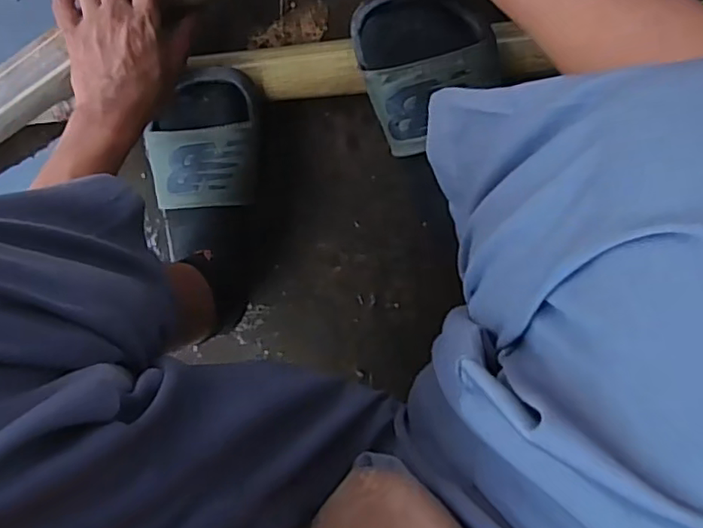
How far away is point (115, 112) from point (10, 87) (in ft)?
0.457

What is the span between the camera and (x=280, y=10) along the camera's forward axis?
0.589m

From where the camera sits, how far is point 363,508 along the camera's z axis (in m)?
0.324

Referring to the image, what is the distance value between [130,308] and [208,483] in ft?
0.278

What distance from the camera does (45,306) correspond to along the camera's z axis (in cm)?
21.1

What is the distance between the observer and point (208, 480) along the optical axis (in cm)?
26.1

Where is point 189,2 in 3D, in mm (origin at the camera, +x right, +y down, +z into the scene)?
(-143, -231, 482)

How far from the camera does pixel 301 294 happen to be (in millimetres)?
684

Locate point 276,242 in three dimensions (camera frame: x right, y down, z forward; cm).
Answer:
(-8.8, -2.7, 66.6)

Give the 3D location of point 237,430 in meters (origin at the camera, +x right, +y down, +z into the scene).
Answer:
(-0.056, 0.076, 0.290)

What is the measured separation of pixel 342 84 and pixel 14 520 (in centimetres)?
48.1

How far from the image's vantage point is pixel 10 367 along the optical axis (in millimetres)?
186

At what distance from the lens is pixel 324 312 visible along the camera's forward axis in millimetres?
690

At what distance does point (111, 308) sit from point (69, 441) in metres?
0.085

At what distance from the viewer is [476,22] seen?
50.5 cm

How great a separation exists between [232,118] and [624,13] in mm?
337

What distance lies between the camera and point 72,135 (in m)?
0.444
